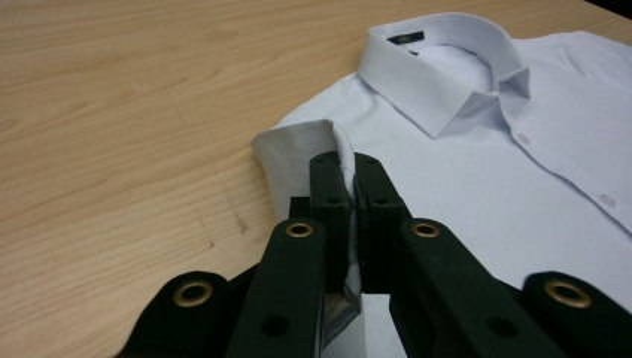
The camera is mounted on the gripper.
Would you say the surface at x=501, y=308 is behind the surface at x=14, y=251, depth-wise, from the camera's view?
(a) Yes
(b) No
(b) No
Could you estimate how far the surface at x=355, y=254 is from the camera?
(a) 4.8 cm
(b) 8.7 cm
(b) 8.7 cm
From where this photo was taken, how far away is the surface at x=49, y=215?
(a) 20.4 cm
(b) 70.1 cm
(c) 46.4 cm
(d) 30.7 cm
(a) 20.4 cm
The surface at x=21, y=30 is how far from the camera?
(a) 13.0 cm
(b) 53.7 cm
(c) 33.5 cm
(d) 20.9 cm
(c) 33.5 cm
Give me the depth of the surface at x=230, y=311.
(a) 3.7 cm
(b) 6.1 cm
(b) 6.1 cm
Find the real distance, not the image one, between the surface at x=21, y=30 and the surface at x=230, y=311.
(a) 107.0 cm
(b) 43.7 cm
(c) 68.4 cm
(b) 43.7 cm
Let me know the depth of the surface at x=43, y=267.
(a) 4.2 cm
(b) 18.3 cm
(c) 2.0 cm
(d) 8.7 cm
(b) 18.3 cm
